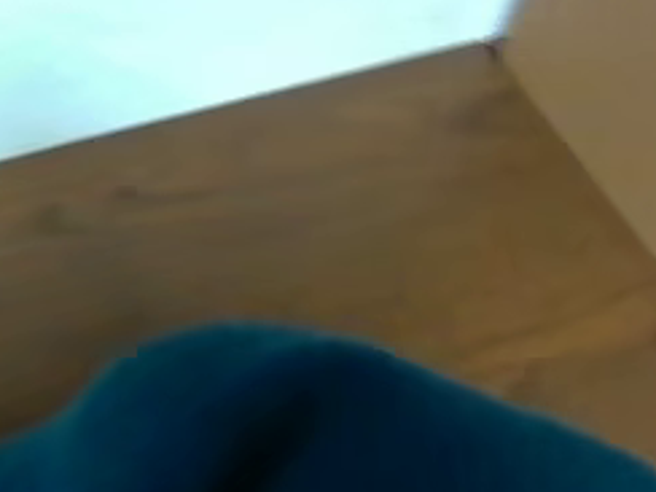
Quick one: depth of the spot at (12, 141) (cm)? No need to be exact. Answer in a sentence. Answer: Its depth is about 73 cm.
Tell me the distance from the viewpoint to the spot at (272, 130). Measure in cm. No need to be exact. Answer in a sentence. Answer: The spot at (272, 130) sits about 80 cm away.
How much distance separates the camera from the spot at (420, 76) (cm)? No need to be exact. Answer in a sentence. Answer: It's 87 cm away.
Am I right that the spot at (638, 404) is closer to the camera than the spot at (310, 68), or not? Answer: Yep
